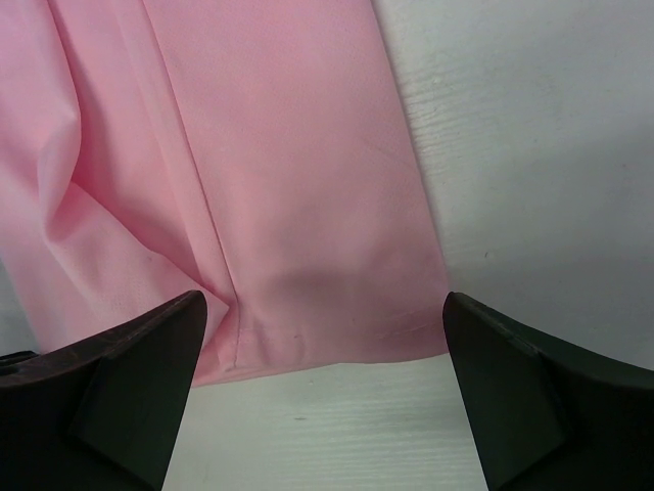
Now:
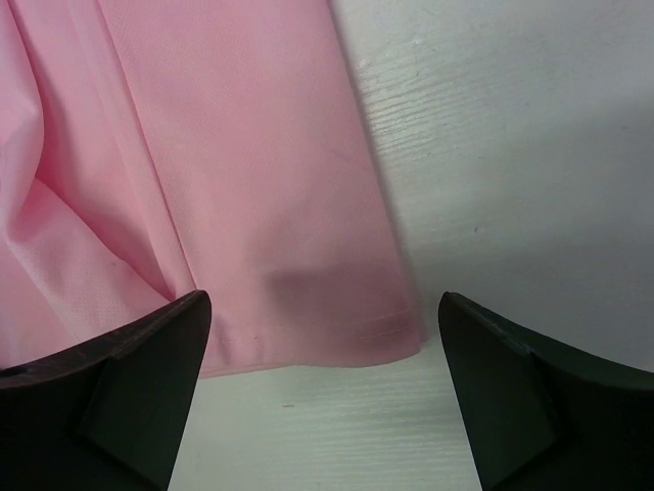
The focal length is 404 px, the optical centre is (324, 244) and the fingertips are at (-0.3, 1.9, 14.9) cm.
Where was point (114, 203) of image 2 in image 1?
[153, 203]
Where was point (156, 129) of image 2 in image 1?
[200, 132]
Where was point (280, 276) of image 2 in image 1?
[320, 274]
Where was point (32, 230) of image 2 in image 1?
[68, 230]
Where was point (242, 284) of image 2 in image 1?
[281, 282]
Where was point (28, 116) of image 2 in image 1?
[66, 121]
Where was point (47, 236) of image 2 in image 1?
[83, 236]
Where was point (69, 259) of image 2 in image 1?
[104, 257]
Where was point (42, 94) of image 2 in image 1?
[81, 100]
